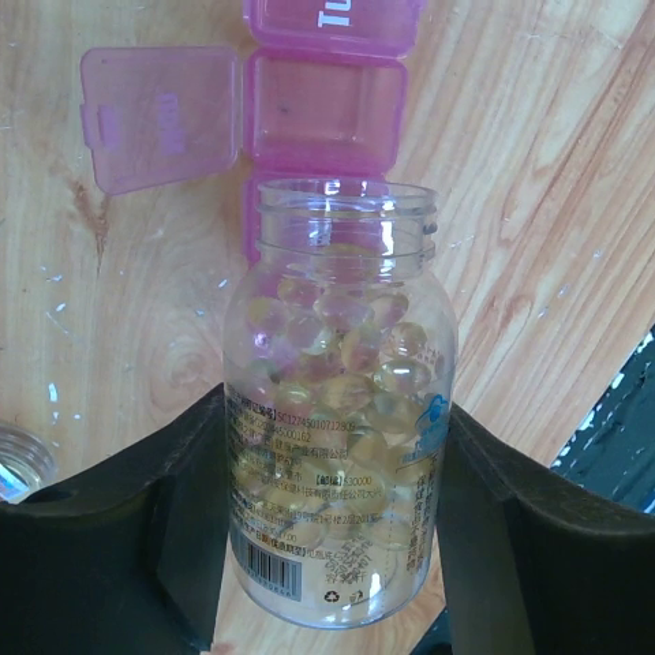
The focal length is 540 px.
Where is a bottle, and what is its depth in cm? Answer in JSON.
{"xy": [340, 328], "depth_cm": 10.2}
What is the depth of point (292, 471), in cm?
10.7
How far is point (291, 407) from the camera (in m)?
0.104
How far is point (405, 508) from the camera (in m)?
0.114
